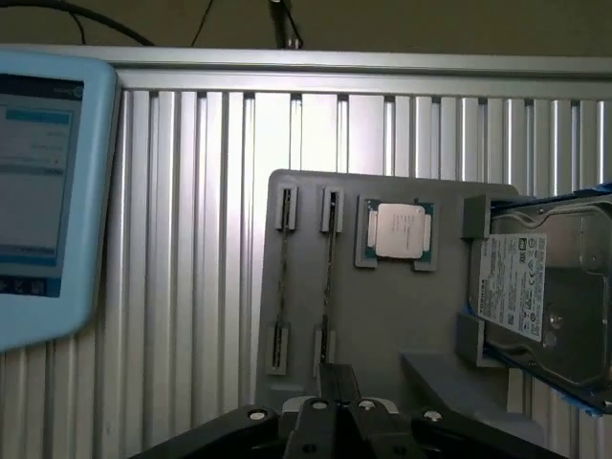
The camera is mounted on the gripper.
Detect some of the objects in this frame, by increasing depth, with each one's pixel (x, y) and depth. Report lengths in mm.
- silver computer processor: [540, 282]; 213 mm
- light blue tablet device: [57, 113]; 282 mm
- gray plastic tray: [387, 310]; 306 mm

